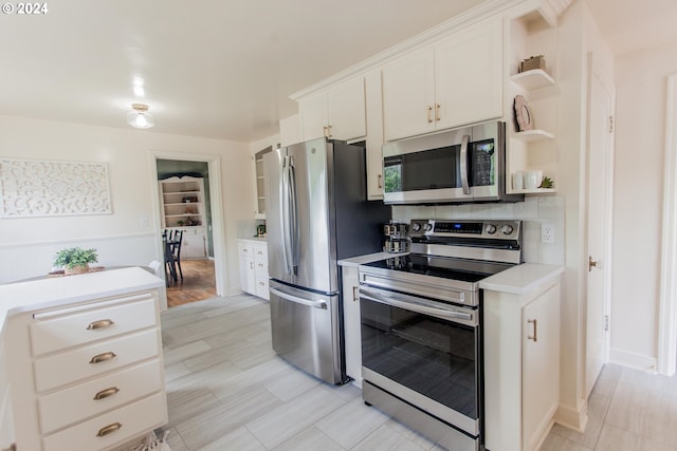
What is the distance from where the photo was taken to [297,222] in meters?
2.42

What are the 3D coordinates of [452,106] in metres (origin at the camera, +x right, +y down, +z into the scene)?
(0.69, -0.73, 1.97)

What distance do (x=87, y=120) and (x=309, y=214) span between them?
309 centimetres

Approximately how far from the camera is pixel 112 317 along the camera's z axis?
1682mm

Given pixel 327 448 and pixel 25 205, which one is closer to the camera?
pixel 327 448

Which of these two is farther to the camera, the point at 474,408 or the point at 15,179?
the point at 15,179

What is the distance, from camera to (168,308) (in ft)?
14.7

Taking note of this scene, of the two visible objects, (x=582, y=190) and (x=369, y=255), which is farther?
(x=369, y=255)

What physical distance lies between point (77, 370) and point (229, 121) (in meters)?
3.02

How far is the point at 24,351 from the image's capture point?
4.80 ft

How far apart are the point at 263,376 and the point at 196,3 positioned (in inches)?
98.8

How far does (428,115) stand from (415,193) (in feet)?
1.67

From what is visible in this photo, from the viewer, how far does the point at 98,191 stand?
3848mm

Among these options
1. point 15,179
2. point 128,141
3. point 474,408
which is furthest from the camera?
point 128,141

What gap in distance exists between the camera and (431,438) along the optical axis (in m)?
1.78

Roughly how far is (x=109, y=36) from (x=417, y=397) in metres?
2.75

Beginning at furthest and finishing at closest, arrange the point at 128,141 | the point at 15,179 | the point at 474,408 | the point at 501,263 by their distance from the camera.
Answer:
the point at 128,141, the point at 15,179, the point at 501,263, the point at 474,408

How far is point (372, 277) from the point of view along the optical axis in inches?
79.7

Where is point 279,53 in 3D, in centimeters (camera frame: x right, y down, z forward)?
(-40, -117, 221)

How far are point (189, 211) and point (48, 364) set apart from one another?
788 centimetres

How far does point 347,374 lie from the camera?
93.8 inches

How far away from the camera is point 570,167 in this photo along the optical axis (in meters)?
1.81

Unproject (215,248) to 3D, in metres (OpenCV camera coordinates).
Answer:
(-1.89, 0.36, 4.98)
